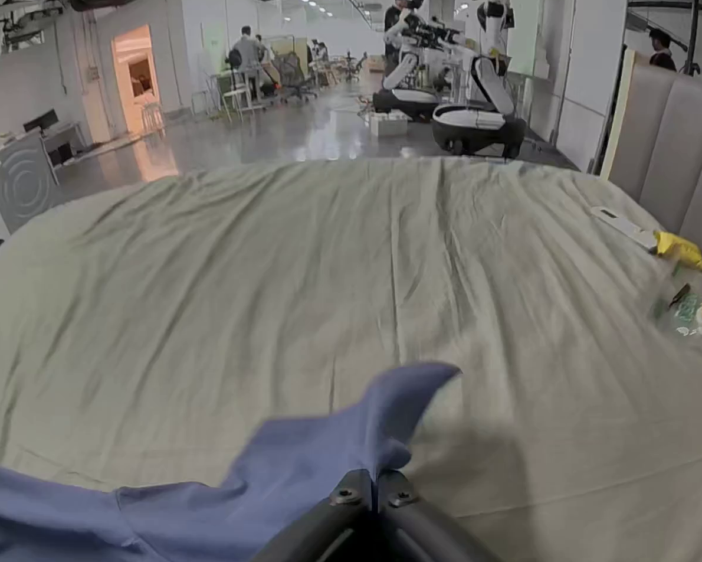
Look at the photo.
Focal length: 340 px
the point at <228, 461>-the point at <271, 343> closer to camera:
the point at <228, 461>
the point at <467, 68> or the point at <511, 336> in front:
the point at <511, 336>
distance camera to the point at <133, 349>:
32.0 centimetres
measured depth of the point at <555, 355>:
28.2 centimetres
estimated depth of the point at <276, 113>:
456.2 centimetres
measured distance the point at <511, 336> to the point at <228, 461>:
28.5 centimetres
